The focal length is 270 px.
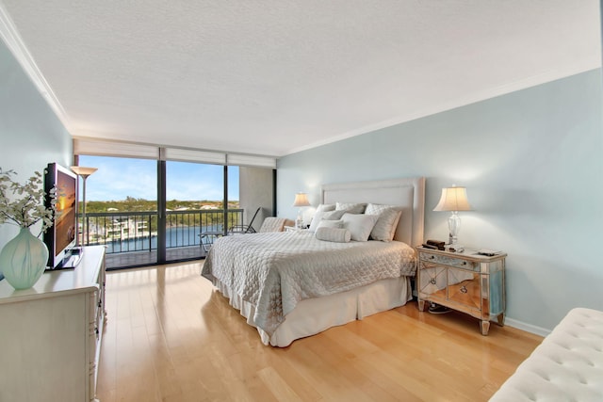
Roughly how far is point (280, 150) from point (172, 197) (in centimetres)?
240

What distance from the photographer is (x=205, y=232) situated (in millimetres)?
5980

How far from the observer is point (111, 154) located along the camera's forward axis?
177 inches

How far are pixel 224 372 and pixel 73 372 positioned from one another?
35.2 inches

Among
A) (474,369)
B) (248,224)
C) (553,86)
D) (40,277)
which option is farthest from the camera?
(248,224)

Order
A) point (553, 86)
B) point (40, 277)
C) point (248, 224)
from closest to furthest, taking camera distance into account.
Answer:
1. point (40, 277)
2. point (553, 86)
3. point (248, 224)

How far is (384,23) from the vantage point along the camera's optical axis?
5.49 feet

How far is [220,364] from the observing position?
2.00m

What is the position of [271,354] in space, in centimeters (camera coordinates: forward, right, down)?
(214, -24, 124)

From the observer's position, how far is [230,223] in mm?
6105

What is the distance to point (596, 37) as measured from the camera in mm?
1853

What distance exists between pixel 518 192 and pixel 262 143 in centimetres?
401

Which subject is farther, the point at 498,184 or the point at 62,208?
the point at 498,184

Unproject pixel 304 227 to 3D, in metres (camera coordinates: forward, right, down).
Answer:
(4.77, 0.06, 0.47)

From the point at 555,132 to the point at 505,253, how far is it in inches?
46.2

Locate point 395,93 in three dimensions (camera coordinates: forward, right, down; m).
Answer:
(2.80, 0.99, -1.13)

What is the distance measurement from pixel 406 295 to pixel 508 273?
3.51 ft

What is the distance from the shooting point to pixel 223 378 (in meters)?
1.85

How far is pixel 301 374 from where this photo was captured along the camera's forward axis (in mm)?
1903

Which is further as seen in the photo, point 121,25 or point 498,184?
point 498,184

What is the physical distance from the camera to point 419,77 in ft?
8.00

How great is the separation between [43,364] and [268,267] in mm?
1408
